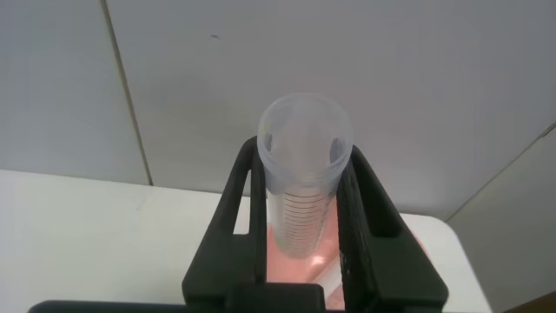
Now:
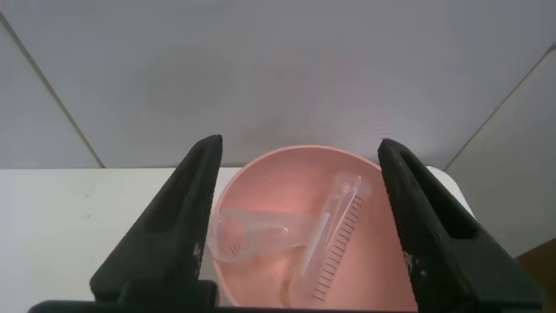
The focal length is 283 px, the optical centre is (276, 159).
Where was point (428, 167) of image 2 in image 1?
[434, 217]
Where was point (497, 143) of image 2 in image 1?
[496, 204]
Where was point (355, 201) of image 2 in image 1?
hidden
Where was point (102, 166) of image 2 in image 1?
[151, 183]
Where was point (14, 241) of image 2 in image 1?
[75, 243]
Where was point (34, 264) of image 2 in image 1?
[92, 266]
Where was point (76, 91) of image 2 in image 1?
[153, 123]
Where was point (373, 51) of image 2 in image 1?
[402, 121]
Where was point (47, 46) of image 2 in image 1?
[145, 89]
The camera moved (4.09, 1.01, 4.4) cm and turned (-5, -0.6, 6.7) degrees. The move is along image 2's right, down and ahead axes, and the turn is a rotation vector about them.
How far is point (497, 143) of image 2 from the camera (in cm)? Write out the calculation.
In image 1: (496, 204)
Lens distortion: small
With the camera's turn undone = (496, 204) rotated by (5, 0.6, -6.7) degrees = (502, 153)
Parallax in y = 153 - 143 = 10 px
Pixels from centre = 153 - 159 = -6 px
Depth = (focal length · move down - pixels from centre · move ahead) / parallax = (283 · 1.01 - (-6) · 4.4) / 10 = (285.83 - (-26.4)) / 10 = 312.23 / 10 = 31.2 cm
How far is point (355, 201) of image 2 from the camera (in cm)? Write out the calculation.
In image 1: hidden, so can't triangulate
Depth by eye ≈ 22.2 cm
